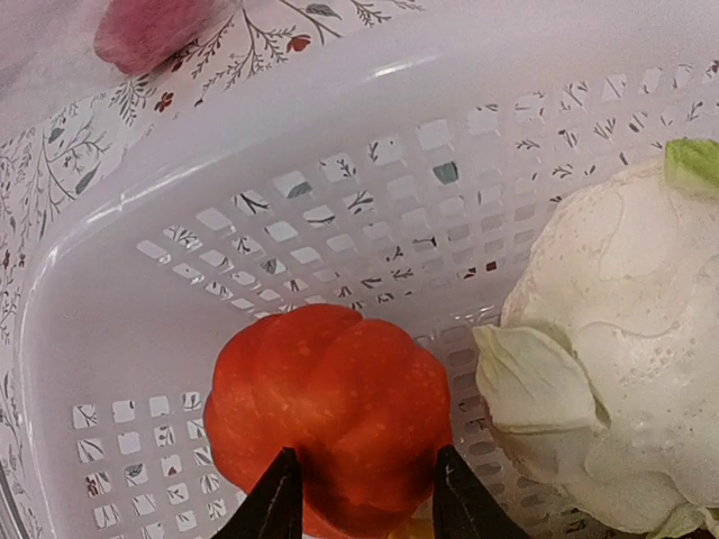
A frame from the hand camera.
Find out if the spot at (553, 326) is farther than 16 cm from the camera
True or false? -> False.
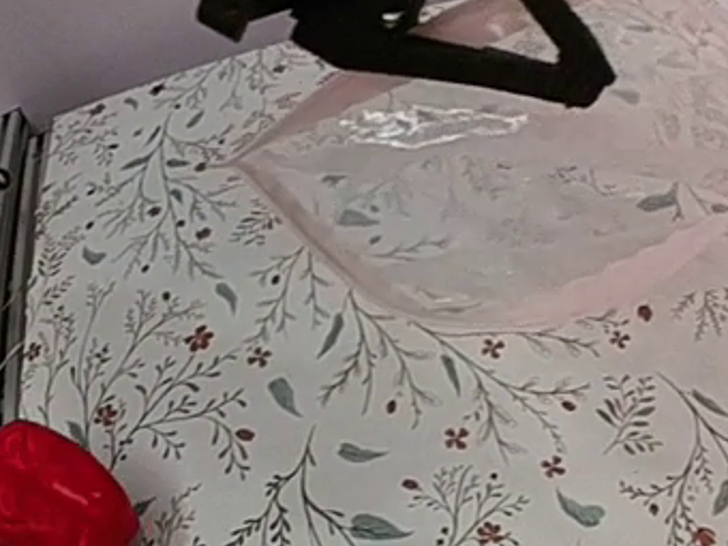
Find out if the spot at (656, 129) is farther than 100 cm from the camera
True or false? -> False.
